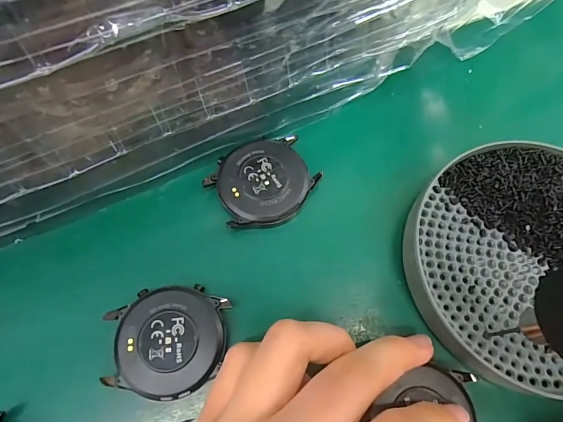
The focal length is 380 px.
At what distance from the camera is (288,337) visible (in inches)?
5.11

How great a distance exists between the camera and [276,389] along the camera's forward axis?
0.122 meters

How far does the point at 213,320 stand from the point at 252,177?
6.8cm

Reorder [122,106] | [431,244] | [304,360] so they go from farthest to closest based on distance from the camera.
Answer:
[431,244] → [122,106] → [304,360]

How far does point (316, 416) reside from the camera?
115 mm

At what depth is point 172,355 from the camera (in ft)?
0.503

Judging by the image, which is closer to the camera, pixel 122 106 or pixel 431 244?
pixel 122 106

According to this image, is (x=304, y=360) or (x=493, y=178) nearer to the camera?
(x=304, y=360)

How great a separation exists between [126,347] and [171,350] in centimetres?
1.8

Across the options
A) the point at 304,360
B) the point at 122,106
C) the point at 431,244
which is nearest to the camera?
the point at 304,360

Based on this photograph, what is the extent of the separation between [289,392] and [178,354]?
53mm

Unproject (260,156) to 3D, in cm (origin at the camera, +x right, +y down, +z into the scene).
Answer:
(-1.0, -2.7, 18.7)

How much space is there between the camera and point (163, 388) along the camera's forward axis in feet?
0.486

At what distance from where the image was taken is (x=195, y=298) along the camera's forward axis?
0.533 feet

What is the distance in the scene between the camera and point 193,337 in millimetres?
156

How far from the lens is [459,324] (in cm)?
16.6

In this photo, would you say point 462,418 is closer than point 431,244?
Yes

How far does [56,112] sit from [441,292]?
0.588 ft

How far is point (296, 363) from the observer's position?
5.09 inches

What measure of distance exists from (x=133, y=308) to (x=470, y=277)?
15.0cm

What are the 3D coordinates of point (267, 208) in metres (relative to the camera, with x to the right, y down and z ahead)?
(-0.007, -0.001, 0.179)

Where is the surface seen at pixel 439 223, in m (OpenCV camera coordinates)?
(0.076, 0.006, 0.182)
